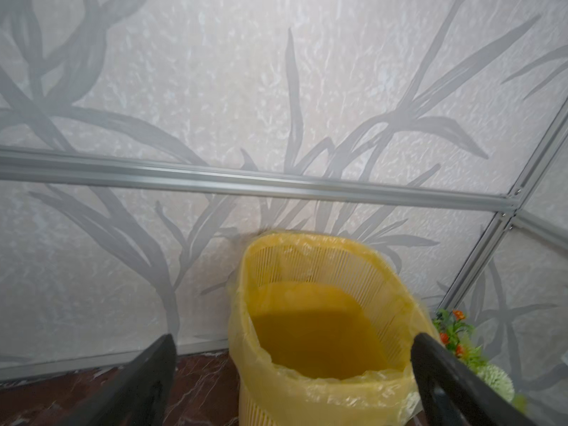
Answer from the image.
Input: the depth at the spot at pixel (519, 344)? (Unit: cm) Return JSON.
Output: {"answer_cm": 59}
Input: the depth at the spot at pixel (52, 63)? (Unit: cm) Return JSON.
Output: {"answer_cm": 30}
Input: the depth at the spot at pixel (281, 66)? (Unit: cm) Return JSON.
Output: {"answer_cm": 35}
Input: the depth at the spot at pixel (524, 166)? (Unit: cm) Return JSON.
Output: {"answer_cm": 56}
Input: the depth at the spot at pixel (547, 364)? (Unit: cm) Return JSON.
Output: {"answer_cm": 53}
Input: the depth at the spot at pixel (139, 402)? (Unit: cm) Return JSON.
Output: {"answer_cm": 8}
